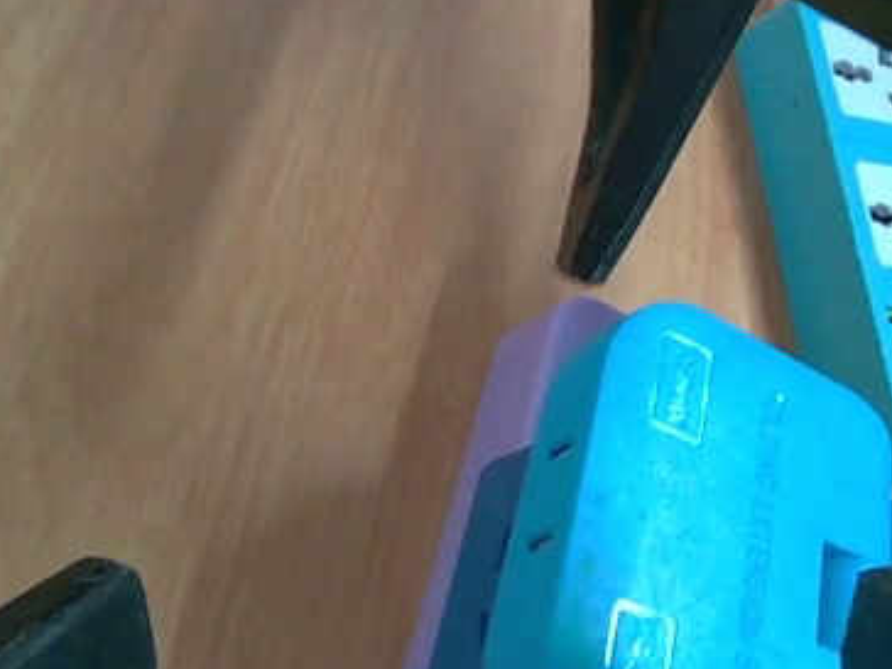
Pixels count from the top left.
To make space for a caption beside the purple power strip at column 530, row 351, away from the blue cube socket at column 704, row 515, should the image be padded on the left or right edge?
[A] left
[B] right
[A]
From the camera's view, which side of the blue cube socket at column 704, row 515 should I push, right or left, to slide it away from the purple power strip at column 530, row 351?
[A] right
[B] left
[B]
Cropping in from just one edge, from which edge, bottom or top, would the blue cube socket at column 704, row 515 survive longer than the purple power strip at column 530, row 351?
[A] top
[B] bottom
[A]
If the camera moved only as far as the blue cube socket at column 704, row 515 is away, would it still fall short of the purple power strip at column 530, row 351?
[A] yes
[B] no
[A]
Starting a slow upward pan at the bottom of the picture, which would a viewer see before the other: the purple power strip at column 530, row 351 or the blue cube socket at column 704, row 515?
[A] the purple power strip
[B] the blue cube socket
[B]
